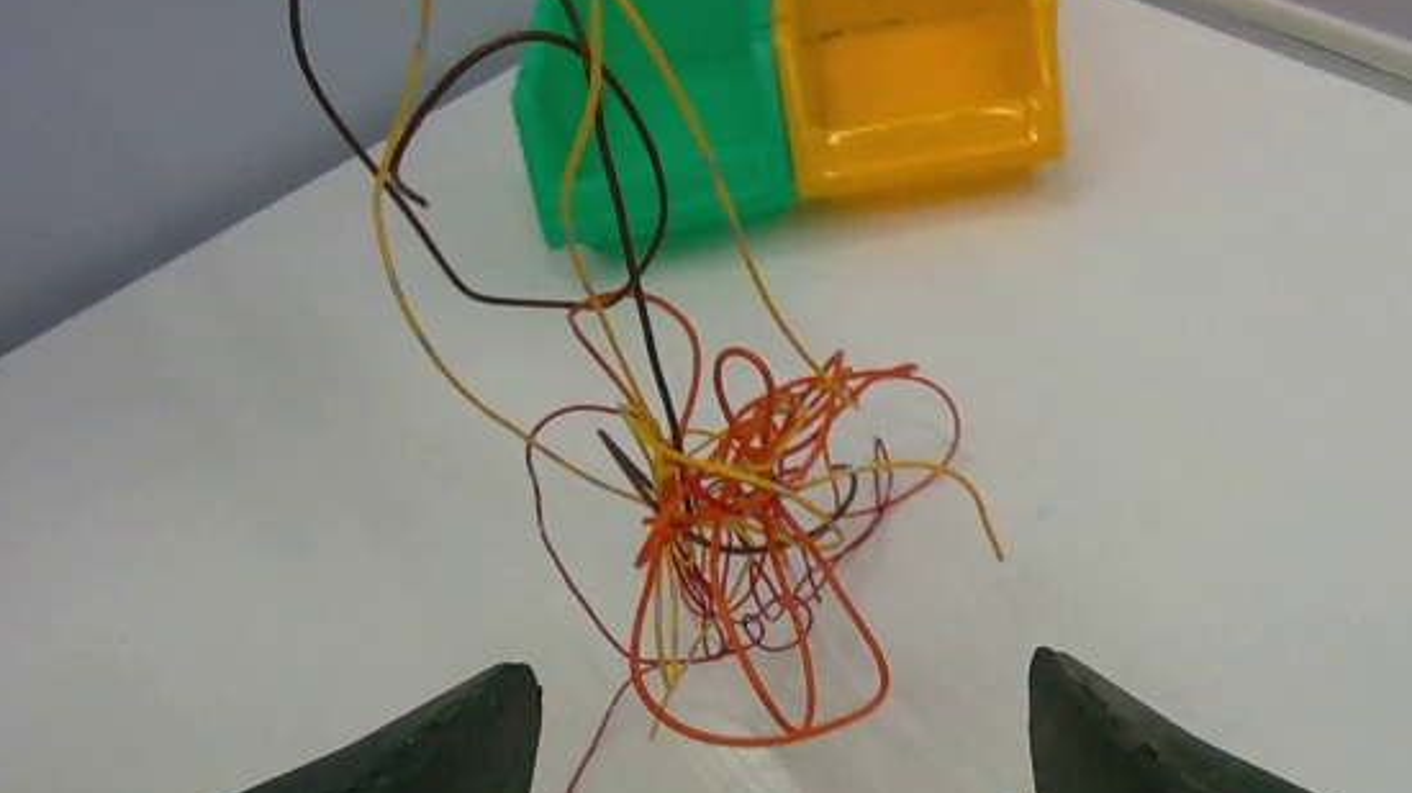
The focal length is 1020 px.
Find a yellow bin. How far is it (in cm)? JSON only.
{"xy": [910, 29], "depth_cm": 56.8}
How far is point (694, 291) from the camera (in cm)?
48.0
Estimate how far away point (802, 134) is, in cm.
45.2
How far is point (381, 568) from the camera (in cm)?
41.8
